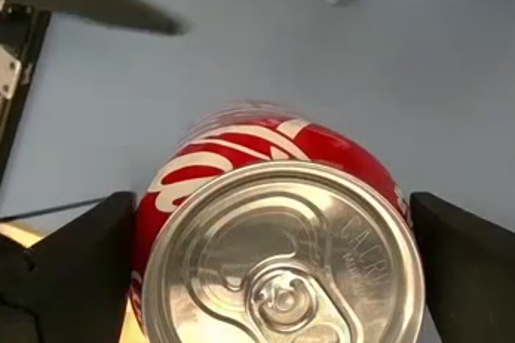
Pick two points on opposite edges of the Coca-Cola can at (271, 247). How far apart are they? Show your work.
Real span ~ 5.4 cm
Opposite edges: (135, 249), (414, 246)
Span in pixels = sqrt((414 - 135)**2 + (249 - 246)**2) = 279 px
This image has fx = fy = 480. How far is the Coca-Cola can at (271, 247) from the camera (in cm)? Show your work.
Distance = focal length * real span / span in pixels = 480 * 5.4 / 279 = 9.3 cm
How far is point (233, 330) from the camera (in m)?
0.091
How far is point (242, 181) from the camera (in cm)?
9.1
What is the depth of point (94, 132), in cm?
55.6
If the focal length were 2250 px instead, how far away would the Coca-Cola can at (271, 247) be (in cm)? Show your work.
Distance = focal length * real span / span in pixels = 2250 * 5.4 / 279 = 43.5 cm
